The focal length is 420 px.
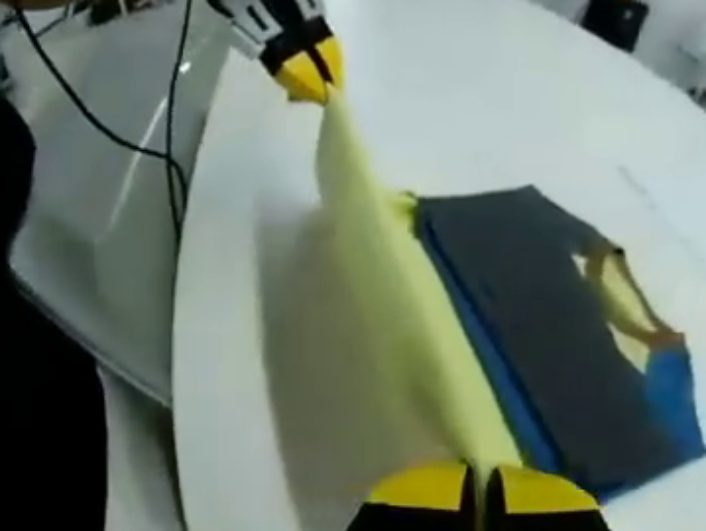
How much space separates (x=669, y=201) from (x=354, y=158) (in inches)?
18.98

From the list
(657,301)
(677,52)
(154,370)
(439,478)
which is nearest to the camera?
(439,478)

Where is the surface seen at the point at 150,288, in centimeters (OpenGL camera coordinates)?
(-18.0, -1.8, -33.6)

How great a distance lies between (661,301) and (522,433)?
0.22 metres

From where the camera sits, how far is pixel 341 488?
23.0cm

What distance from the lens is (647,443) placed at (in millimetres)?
229

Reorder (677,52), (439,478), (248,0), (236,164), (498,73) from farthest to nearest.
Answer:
(677,52), (498,73), (236,164), (248,0), (439,478)

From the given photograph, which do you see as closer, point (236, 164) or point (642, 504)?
point (642, 504)

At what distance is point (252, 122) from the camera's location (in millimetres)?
531

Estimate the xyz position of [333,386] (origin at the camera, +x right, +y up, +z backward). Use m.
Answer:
(-0.016, -0.082, -0.279)

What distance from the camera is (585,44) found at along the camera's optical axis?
1038 mm

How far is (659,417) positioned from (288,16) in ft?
1.40

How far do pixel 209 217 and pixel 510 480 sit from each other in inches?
14.78

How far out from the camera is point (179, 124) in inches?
20.30

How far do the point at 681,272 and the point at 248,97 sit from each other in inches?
24.80

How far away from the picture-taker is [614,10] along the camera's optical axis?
200.7 centimetres

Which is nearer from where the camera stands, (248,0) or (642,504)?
(642,504)

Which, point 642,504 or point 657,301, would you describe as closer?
point 642,504

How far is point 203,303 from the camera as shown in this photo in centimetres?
32.9

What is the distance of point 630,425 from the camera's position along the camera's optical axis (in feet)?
0.79

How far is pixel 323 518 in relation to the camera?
0.714ft

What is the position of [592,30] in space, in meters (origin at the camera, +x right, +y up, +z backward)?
(1.537, 1.680, -2.210)

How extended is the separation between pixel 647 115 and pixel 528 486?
2.924 feet
